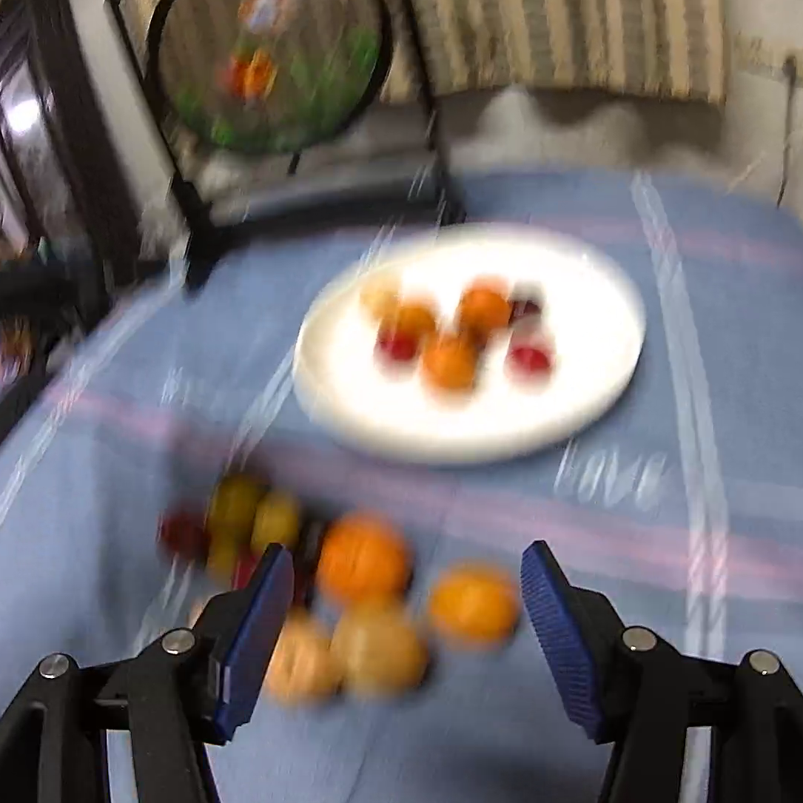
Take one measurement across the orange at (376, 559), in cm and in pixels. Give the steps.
Actual size ≈ 4.7 cm
Edge pixels: (318, 566), (411, 555)
Apparent size = √((411 - 318)² + (566 - 555)²) = 94 px
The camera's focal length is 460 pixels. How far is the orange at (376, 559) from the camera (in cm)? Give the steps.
Depth = focal length · actual size / apparent size = 460 · 4.7 / 94 = 23.0 cm
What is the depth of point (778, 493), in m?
0.20
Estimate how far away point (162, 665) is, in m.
0.06
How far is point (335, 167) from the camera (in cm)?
46.3
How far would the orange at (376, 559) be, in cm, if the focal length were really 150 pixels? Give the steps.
Depth = focal length · actual size / apparent size = 150 · 4.7 / 94 = 7.5 cm
